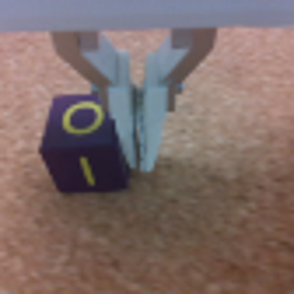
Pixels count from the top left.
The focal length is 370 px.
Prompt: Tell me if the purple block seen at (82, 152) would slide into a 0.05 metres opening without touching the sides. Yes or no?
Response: Yes.

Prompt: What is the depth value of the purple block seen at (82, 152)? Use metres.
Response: Roughly 0.168 metres.

